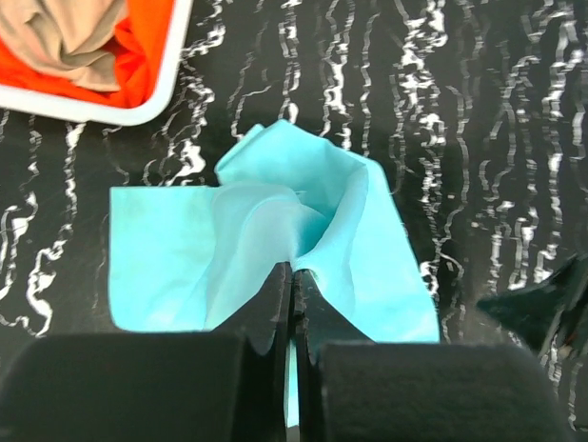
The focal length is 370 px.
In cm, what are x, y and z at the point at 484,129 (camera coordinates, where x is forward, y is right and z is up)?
(48.8, 25.3, 12.2)

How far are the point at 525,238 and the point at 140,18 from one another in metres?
0.514

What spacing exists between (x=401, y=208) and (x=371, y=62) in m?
0.187

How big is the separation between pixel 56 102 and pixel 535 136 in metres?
0.561

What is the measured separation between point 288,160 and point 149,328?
0.229m

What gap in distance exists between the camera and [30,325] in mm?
379

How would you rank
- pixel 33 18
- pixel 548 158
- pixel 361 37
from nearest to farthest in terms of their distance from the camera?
1. pixel 33 18
2. pixel 361 37
3. pixel 548 158

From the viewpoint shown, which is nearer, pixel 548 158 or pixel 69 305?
pixel 69 305

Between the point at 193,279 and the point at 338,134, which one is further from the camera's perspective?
the point at 338,134

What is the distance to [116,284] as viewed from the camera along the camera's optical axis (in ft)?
1.286

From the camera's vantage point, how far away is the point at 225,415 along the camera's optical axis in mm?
36

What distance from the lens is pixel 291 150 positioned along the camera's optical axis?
1.317ft

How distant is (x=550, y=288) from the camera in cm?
31.4

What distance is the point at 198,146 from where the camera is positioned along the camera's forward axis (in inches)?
16.61

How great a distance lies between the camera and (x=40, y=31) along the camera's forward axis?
1.089 ft

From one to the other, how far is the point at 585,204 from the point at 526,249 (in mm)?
117

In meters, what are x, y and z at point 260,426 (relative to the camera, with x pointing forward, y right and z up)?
(0.060, -0.006, -0.034)

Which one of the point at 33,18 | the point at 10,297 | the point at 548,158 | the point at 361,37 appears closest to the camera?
the point at 33,18

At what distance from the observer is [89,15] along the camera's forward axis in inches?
13.46

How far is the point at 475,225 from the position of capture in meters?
0.475

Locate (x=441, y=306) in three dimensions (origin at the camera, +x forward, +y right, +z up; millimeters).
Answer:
(458, 185, -107)

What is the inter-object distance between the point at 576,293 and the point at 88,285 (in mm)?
460

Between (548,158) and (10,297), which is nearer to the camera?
(10,297)
